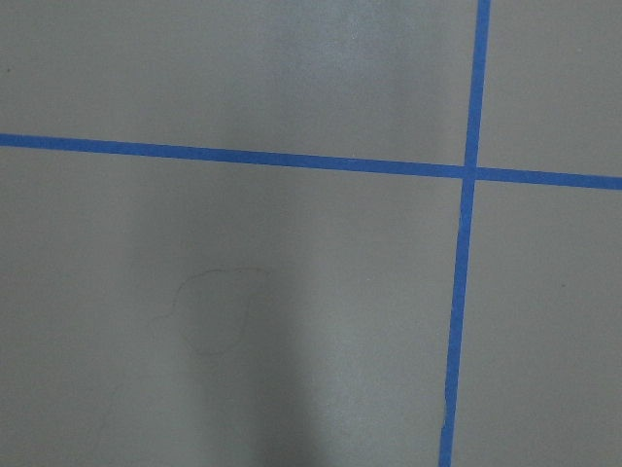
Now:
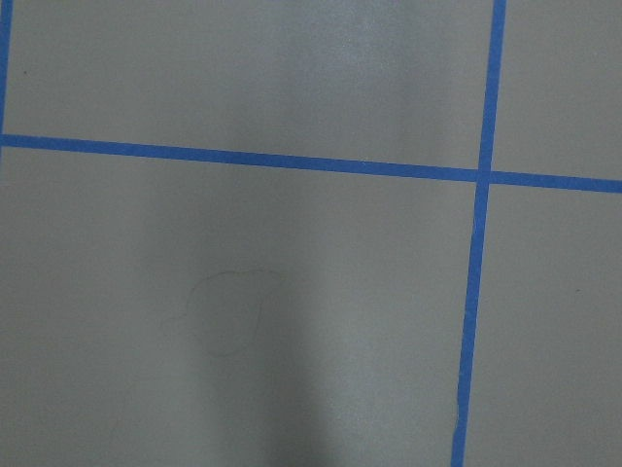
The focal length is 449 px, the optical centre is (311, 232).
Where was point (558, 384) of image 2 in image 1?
[544, 379]
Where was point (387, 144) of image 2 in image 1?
[373, 141]
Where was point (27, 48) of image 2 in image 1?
[11, 45]
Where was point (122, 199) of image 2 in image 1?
[108, 198]
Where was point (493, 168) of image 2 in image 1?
[478, 165]
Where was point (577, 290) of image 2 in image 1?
[563, 285]
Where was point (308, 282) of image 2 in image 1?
[296, 280]
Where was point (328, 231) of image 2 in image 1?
[315, 228]
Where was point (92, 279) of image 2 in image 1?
[78, 278]
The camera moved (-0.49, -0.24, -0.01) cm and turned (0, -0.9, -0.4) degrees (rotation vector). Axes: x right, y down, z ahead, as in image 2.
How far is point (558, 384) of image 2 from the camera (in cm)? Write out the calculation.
Same point in image 1: (544, 379)
Lens distortion: small
With the camera's turn undone = (544, 379) rotated by (0, 0.9, 0.4) degrees = (552, 382)
Parallax in x = 552 - 558 = -6 px, too small to triangulate
Estimated depth ≈ 36.1 cm
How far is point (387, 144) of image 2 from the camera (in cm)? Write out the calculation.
Same point in image 1: (373, 141)
Lens distortion: small
With the camera's turn undone = (373, 141) rotated by (0, 0.9, 0.4) degrees = (381, 141)
Parallax in x = 381 - 387 = -6 px, too small to triangulate
Estimated depth ≈ 36.1 cm
